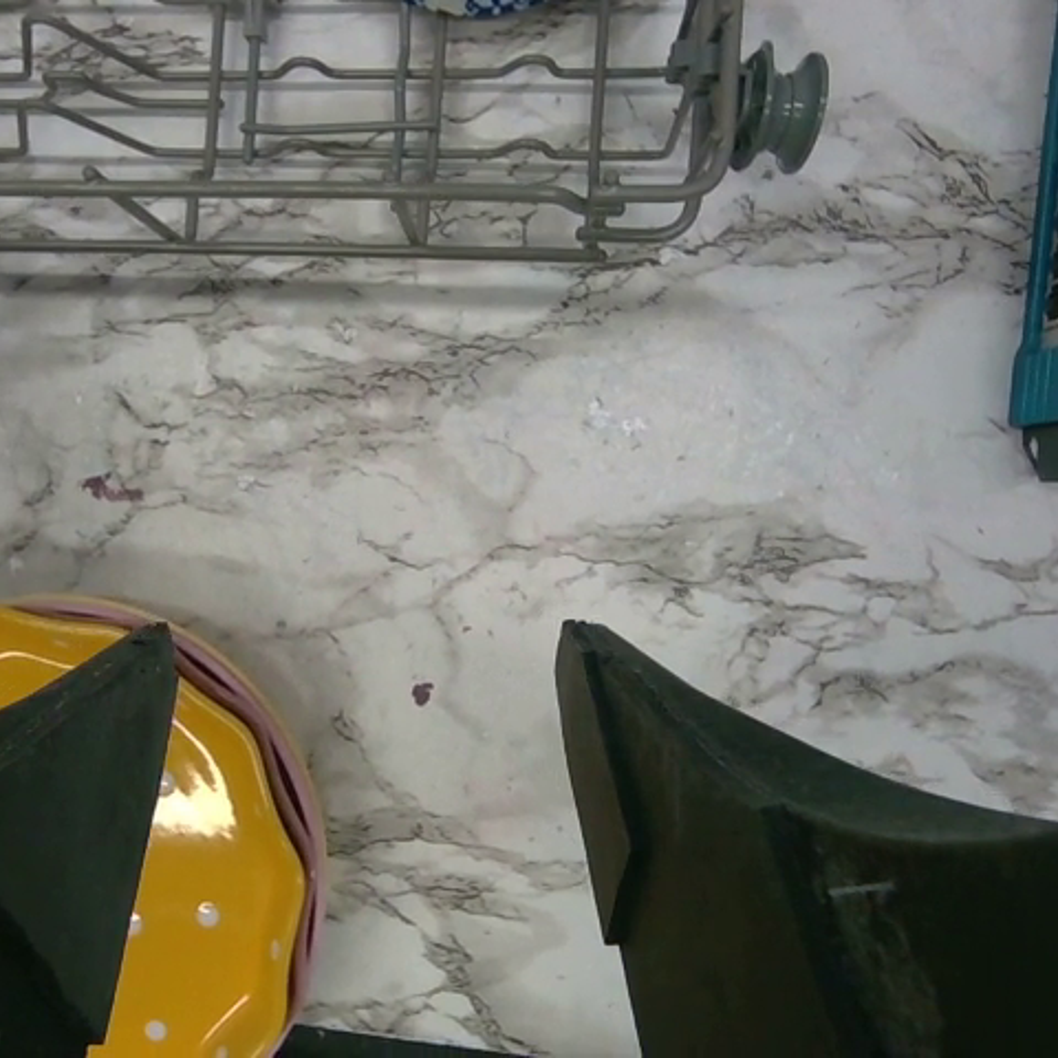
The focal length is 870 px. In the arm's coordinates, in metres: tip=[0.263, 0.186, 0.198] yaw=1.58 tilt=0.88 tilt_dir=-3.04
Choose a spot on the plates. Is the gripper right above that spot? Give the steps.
Plates: pixel (210, 882)
Where the gripper would land: (443, 587)
Gap right in the picture: about -0.079 m
Gap up in the picture: about -0.099 m
Picture right, in the arm's axes = (cos(yaw), sin(yaw)) = (cos(1.58), sin(1.58)) = (-0.009, 1.000)
Picture up, in the arm's axes = (-sin(yaw), cos(yaw)) = (-1.000, -0.009)
Move = gap right * picture right + gap up * picture up = -0.079 * (-0.009, 1.000) + (-0.099) * (-1.000, -0.009) = (0.100, -0.078) m
Goal = tip + move = (0.263, 0.186) + (0.100, -0.078) = (0.363, 0.108) m
Distance to move = sqrt(0.100^2 + (-0.078)^2) = 0.127 m
Lined up (within 0.02 m)? 0.127 >= 0.02, so no
